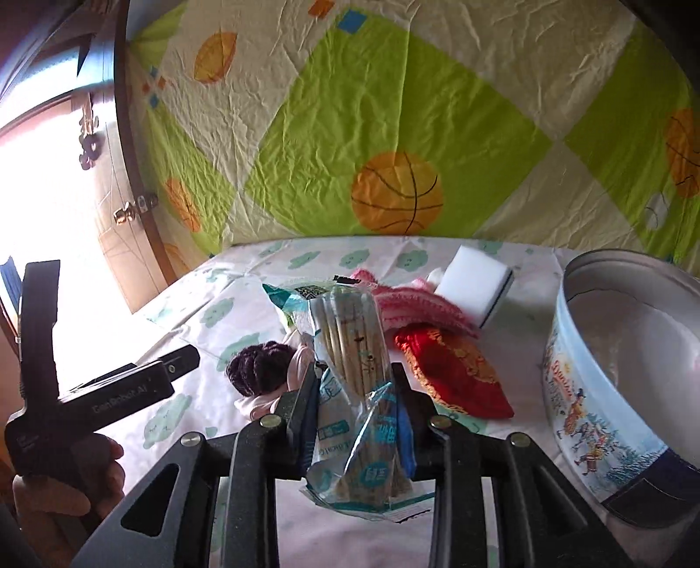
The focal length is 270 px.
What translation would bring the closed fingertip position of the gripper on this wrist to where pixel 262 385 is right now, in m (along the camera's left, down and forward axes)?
(0.071, 0.028, 0.061)

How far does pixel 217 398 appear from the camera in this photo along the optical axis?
0.700 ft

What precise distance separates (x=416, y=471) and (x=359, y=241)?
426 millimetres

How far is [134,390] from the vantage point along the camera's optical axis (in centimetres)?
10.2

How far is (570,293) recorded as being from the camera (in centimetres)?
19.6

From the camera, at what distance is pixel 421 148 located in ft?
1.058

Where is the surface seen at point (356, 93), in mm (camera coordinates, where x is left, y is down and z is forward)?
(-5, -297, 301)

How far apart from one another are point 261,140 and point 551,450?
1.838ft

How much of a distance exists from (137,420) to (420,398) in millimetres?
282

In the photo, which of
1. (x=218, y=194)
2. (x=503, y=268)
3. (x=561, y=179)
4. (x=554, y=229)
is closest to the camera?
(x=503, y=268)

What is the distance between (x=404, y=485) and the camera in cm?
7.9

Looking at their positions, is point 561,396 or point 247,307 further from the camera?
point 247,307

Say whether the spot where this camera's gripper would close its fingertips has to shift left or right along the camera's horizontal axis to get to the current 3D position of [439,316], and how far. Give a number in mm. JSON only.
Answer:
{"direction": "right", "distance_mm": 58}

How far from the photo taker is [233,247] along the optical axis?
624 mm

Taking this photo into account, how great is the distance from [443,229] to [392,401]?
14.46 inches

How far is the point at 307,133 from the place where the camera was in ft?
1.200

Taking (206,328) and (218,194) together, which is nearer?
(206,328)

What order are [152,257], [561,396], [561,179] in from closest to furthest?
1. [561,396]
2. [561,179]
3. [152,257]

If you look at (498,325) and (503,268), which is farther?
(498,325)

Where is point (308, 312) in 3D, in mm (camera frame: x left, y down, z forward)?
(18, 5, 107)

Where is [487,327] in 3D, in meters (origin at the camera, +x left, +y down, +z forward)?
(-0.127, 0.025, 0.231)

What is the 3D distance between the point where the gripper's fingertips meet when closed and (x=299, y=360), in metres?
0.089

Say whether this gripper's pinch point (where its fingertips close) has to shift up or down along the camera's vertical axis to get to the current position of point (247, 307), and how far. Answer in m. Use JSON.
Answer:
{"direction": "up", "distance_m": 0.028}

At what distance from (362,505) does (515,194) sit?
407mm

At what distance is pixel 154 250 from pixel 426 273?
31.37 inches

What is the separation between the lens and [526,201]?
1.043 ft

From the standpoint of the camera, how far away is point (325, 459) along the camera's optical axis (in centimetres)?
8.7
